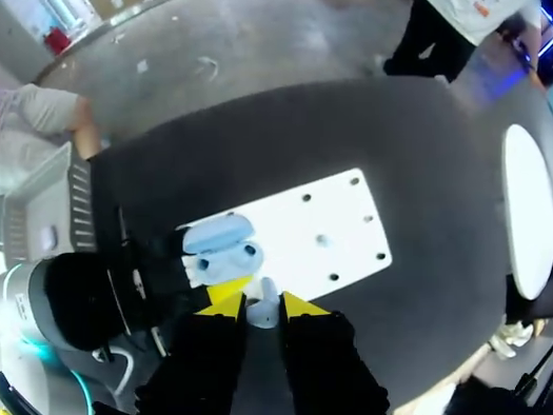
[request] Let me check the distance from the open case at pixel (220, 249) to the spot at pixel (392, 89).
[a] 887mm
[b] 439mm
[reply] b
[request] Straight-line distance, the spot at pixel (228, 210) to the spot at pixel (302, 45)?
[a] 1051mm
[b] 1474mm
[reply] b
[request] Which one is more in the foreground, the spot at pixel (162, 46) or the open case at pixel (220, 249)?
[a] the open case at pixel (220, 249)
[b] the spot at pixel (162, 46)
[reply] a
